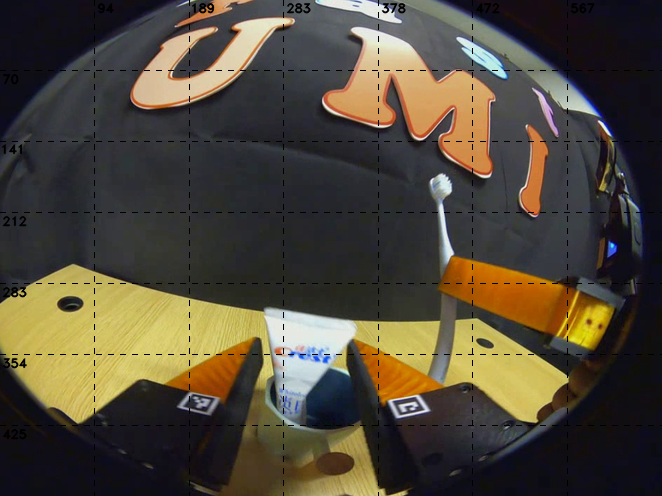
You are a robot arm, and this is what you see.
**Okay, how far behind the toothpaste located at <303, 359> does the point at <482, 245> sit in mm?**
304 millimeters

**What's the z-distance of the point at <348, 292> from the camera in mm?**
403 millimeters

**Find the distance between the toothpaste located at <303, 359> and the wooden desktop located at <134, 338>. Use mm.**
287 millimeters

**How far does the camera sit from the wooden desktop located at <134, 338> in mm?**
200 millimeters

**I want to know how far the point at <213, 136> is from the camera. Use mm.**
267 millimeters

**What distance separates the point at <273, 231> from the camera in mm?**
337 millimeters

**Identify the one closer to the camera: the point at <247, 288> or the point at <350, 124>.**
the point at <350, 124>

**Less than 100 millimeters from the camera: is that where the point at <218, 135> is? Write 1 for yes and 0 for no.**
0

